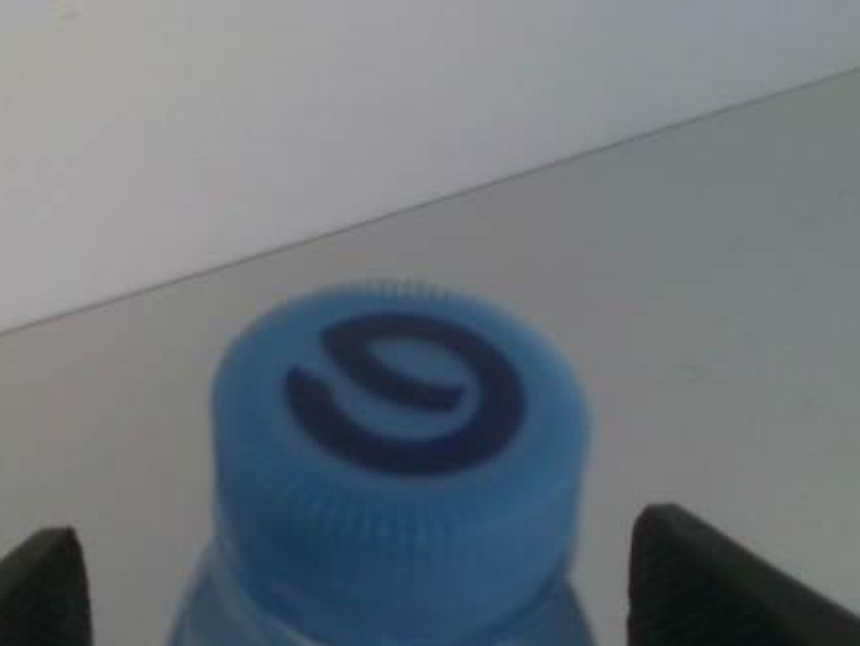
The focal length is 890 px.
Question: how far to strafe and how far to raise or lower to aim at the bottle
In centimetres, please.
Answer: right by 0.9 centimeters, then down by 8.4 centimeters

